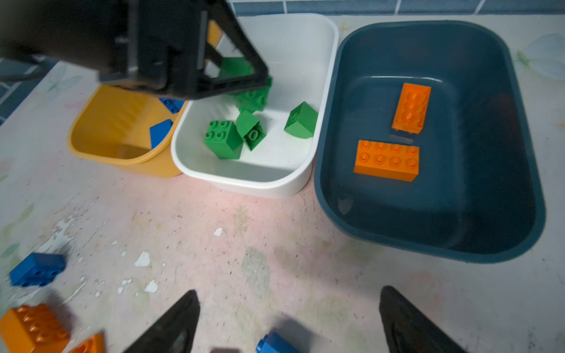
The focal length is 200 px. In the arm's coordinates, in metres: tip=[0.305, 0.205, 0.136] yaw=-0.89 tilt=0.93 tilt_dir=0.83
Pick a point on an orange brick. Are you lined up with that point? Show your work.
Orange brick: pixel (383, 159)
Spot straight below the gripper: (309, 291)
Offset right in the image ≈ 0.090 m
Offset up in the image ≈ 0.120 m
Image right, in the arm's axes = (cos(yaw), sin(yaw)) = (cos(-0.89), sin(-0.89)) = (0.629, -0.777)
Image up, in the arm's axes = (-sin(yaw), cos(yaw)) = (0.777, 0.629)
Move = offset right × image right + offset up × image up = 0.090 × (0.629, -0.777) + 0.120 × (0.777, 0.629) = (0.150, 0.006) m
New position = tip + move = (0.305, 0.205) + (0.150, 0.006) = (0.455, 0.211) m
Length of the move = √(0.150² + 0.006²) = 0.150 m
Lined up (within 0.02 m)? 0.150 ≥ 0.02, so no
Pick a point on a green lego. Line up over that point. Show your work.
Green lego: pixel (224, 142)
Spot straight below the gripper: (309, 291)
Offset right in the image ≈ -0.091 m
Offset up in the image ≈ 0.153 m
Image right, in the arm's axes = (cos(yaw), sin(yaw)) = (cos(-0.89), sin(-0.89)) = (0.629, -0.777)
Image up, in the arm's axes = (-sin(yaw), cos(yaw)) = (0.777, 0.629)
Move = offset right × image right + offset up × image up = -0.091 × (0.629, -0.777) + 0.153 × (0.777, 0.629) = (0.062, 0.167) m
New position = tip + move = (0.305, 0.205) + (0.062, 0.167) = (0.367, 0.372) m
Length of the move = √(0.062² + 0.167²) = 0.178 m
Lined up already (within 0.02 m)? 0.178 ≥ 0.02, so no
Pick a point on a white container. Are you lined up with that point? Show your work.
White container: pixel (295, 41)
Spot straight below the gripper: (309, 291)
Offset right in the image ≈ 0.001 m
Offset up in the image ≈ 0.318 m
Image right, in the arm's axes = (cos(yaw), sin(yaw)) = (cos(-0.89), sin(-0.89)) = (0.629, -0.777)
Image up, in the arm's axes = (-sin(yaw), cos(yaw)) = (0.777, 0.629)
Move = offset right × image right + offset up × image up = 0.001 × (0.629, -0.777) + 0.318 × (0.777, 0.629) = (0.248, 0.199) m
New position = tip + move = (0.305, 0.205) + (0.248, 0.199) = (0.553, 0.404) m
Length of the move = √(0.248² + 0.199²) = 0.318 m
Lined up (within 0.02 m)? 0.318 ≥ 0.02, so no
